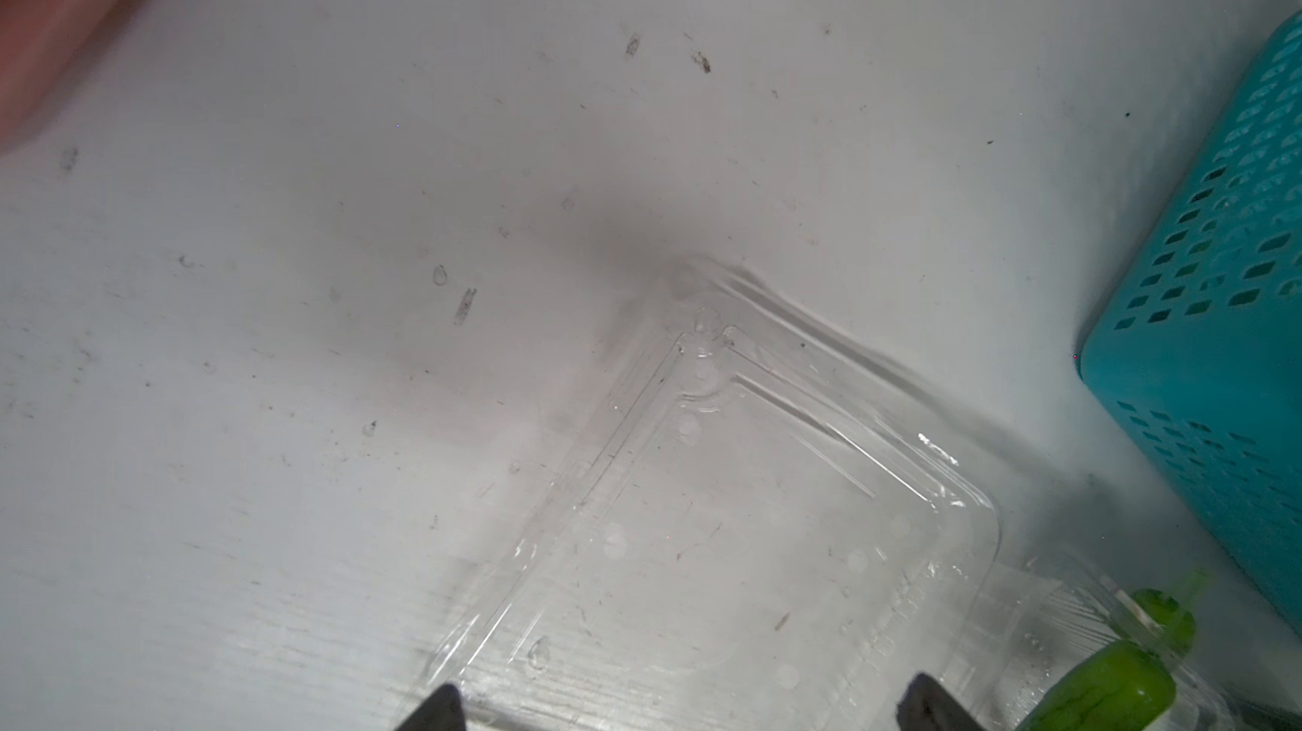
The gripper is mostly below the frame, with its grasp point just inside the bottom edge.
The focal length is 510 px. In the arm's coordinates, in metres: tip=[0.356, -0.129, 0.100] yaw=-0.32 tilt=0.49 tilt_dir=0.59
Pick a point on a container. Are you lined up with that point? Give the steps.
Container: pixel (745, 568)
Where the gripper would land: (598, 553)
Gap right in the picture ≈ 0.055 m
Gap up in the picture ≈ -0.011 m
Picture right, in the arm's axes = (cos(yaw), sin(yaw)) = (cos(-0.32), sin(-0.32)) = (0.949, -0.315)
Picture up, in the arm's axes = (-sin(yaw), cos(yaw)) = (0.315, 0.949)
Move = gap right · picture right + gap up · picture up = 0.055 · (0.949, -0.315) + (-0.011) · (0.315, 0.949) = (0.049, -0.028) m
New position = tip + move = (0.356, -0.129) + (0.049, -0.028) = (0.405, -0.157) m
Distance to move = √(0.049² + (-0.028)²) = 0.056 m
Lined up (within 0.02 m)? 0.056 ≥ 0.02, so no
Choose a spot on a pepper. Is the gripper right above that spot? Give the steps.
Pepper: pixel (1113, 695)
Where the gripper would land: (598, 553)
Gap right in the picture ≈ 0.166 m
Gap up in the picture ≈ -0.046 m
Picture right, in the arm's axes = (cos(yaw), sin(yaw)) = (cos(-0.32), sin(-0.32)) = (0.949, -0.315)
Picture up, in the arm's axes = (-sin(yaw), cos(yaw)) = (0.315, 0.949)
Move = gap right · picture right + gap up · picture up = 0.166 · (0.949, -0.315) + (-0.046) · (0.315, 0.949) = (0.143, -0.096) m
New position = tip + move = (0.356, -0.129) + (0.143, -0.096) = (0.499, -0.225) m
Distance to move = √(0.143² + (-0.096)²) = 0.172 m
Lined up (within 0.02 m)? 0.172 ≥ 0.02, so no
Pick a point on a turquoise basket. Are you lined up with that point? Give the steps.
Turquoise basket: pixel (1245, 347)
Where the gripper would land: (598, 553)
Gap right in the picture ≈ 0.198 m
Gap up in the picture ≈ 0.064 m
Picture right, in the arm's axes = (cos(yaw), sin(yaw)) = (cos(-0.32), sin(-0.32)) = (0.949, -0.315)
Picture up, in the arm's axes = (-sin(yaw), cos(yaw)) = (0.315, 0.949)
Move = gap right · picture right + gap up · picture up = 0.198 · (0.949, -0.315) + 0.064 · (0.315, 0.949) = (0.208, -0.002) m
New position = tip + move = (0.356, -0.129) + (0.208, -0.002) = (0.564, -0.131) m
Distance to move = √(0.208² + (-0.002)²) = 0.208 m
Lined up (within 0.02 m)? 0.208 ≥ 0.02, so no
